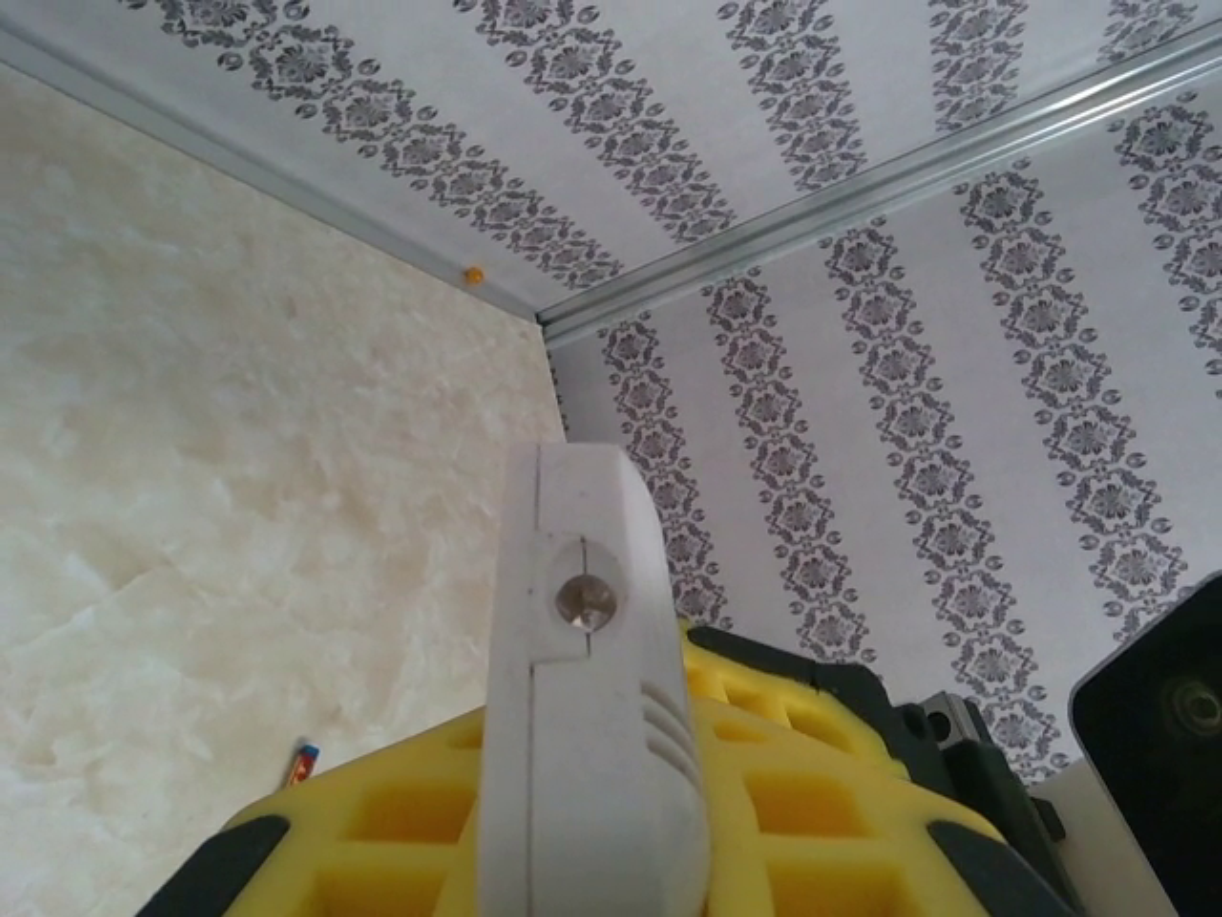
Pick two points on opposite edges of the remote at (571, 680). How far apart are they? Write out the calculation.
True size ≈ 1.7 cm
Edges: (489, 680), (684, 680)
Size in pixels = 684 - 489 = 195 px
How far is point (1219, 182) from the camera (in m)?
0.644
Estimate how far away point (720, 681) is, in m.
0.130
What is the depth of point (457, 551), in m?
0.580
